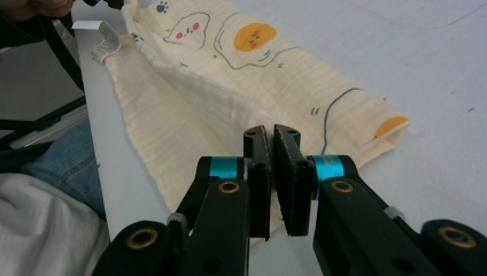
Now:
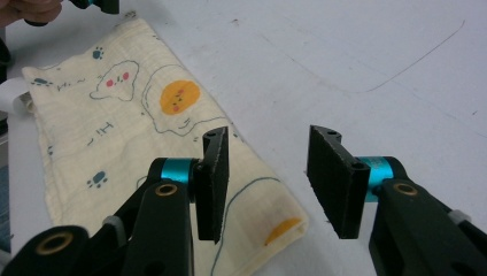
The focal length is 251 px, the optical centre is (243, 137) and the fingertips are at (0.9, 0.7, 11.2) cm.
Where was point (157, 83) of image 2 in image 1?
[231, 27]
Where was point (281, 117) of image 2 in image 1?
[355, 53]
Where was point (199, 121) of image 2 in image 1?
[281, 50]
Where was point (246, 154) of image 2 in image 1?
[331, 73]
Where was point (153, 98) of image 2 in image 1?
[226, 41]
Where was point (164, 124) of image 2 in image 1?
[242, 60]
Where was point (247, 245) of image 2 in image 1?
[355, 139]
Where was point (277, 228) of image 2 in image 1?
[386, 123]
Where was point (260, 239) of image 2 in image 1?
[368, 133]
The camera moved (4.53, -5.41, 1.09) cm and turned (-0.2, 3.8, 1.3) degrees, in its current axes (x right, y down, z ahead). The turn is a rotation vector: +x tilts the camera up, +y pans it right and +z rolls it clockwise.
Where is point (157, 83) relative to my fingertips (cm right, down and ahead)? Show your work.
Same point in image 1: (231, 27)
Lens distortion: small
With the camera's turn undone = (231, 27) rotated by (0.2, -3.8, -1.3) degrees = (212, 26)
Shift in y = 26 - 83 = -57 px
Pixels from centre = 26 - 137 = -111 px
Depth = (focal length · move down - pixels from centre · move ahead) / shift = (251 · (-5.41) - (-111) · 1.09) / (-57) = (-1357.91 - (-120.99)) / (-57) = -1236.92 / (-57) = 21.7 cm
Right of the camera = (x - centre x) · depth / focal length = (157 - 243) · 21.7 / 251 = -7.4 cm
Down from the camera = (y - centre y) · depth / focal length = (83 - 137) · 21.7 / 251 = -4.7 cm
From the fingertips = (right, down, depth) - fingertips = (-7.4, -4.7, 21.7) - (0.9, 0.7, 11.2) = (-8.3, -5.4, 10.5) cm
Between the fingers? no
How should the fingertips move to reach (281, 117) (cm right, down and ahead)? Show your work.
Same point in image 1: (355, 53)
Lens distortion: small
With the camera's turn undone = (355, 53) rotated by (0.2, -3.8, -1.3) degrees = (334, 52)
Shift in y = 52 - 117 = -65 px
Pixels from centre = 52 - 137 = -85 px
Depth = (focal length · move down - pixels from centre · move ahead) / shift = (251 · (-5.41) - (-85) · 1.09) / (-65) = (-1357.91 - (-92.65)) / (-65) = -1265.26 / (-65) = 19.5 cm
Right of the camera = (x - centre x) · depth / focal length = (281 - 243) · 19.5 / 251 = 3.0 cm
Down from the camera = (y - centre y) · depth / focal length = (117 - 137) · 19.5 / 251 = -1.6 cm
From the fingertips = (right, down, depth) - fingertips = (3.0, -1.6, 19.5) - (0.9, 0.7, 11.2) = (2.1, -2.3, 8.3) cm
Between the fingers? no
